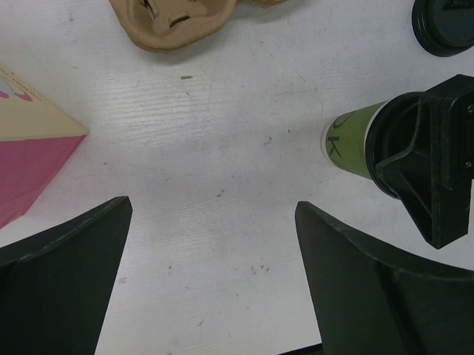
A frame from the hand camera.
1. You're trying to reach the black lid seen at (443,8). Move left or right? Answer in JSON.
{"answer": "right"}
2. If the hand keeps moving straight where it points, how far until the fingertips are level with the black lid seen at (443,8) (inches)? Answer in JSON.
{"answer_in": 11.0}
